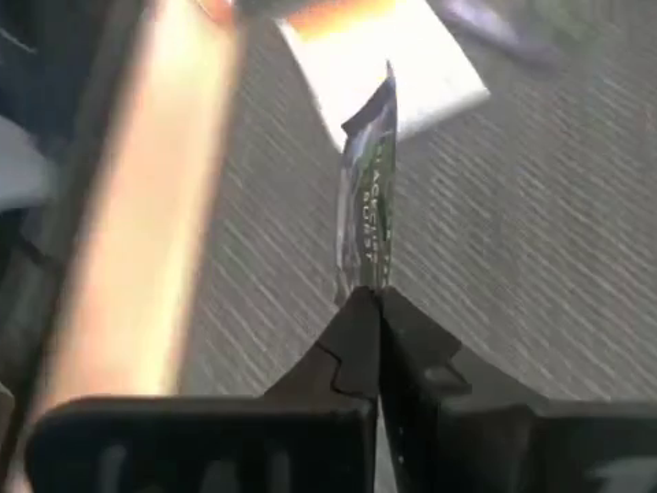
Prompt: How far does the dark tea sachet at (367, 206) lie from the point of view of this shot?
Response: Its depth is about 11.4 cm.

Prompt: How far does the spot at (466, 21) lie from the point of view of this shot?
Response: Its depth is about 21.0 cm.

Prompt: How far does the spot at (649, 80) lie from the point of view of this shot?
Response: Its depth is about 18.6 cm.

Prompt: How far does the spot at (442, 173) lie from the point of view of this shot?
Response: Its depth is about 19.0 cm.

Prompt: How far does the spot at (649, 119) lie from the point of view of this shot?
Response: Its depth is about 18.1 cm.

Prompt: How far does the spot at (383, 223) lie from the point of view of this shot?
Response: Its depth is about 10.9 cm.

